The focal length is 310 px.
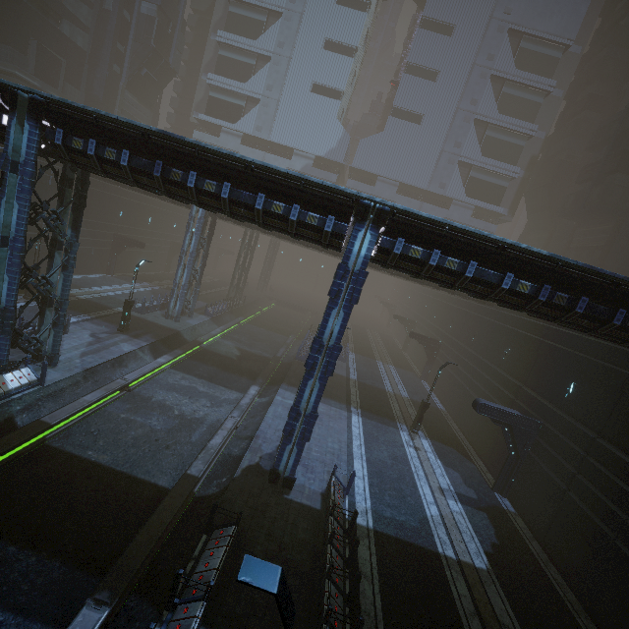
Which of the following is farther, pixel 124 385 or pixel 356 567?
pixel 124 385

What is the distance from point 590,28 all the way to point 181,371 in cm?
7091

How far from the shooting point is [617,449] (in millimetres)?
13180

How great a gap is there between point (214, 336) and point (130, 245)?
16.2 m

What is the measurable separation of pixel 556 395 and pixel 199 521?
61.0 ft

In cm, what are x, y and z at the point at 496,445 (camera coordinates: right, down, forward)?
(1196, 860, 2062)

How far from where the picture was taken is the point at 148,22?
43.5 m

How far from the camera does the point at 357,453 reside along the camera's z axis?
17609 millimetres

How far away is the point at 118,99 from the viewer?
44.9m

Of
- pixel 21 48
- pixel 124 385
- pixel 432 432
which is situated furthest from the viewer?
pixel 21 48

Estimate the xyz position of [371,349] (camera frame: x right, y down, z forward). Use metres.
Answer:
(7.62, 4.70, 42.41)

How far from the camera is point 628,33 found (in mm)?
42156

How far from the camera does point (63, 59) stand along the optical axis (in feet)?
127

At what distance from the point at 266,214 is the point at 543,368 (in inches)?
721

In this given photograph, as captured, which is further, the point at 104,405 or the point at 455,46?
the point at 455,46

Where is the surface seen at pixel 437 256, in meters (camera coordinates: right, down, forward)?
(4.38, -2.08, 11.18)

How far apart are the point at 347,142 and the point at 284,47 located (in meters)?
16.6

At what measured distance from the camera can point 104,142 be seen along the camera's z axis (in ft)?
39.7

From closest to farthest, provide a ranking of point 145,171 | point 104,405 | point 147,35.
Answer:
point 145,171 → point 104,405 → point 147,35

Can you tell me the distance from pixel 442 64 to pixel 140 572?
61342mm

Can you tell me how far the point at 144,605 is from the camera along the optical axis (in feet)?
28.5

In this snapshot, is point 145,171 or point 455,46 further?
point 455,46

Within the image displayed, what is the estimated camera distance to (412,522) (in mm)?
13836
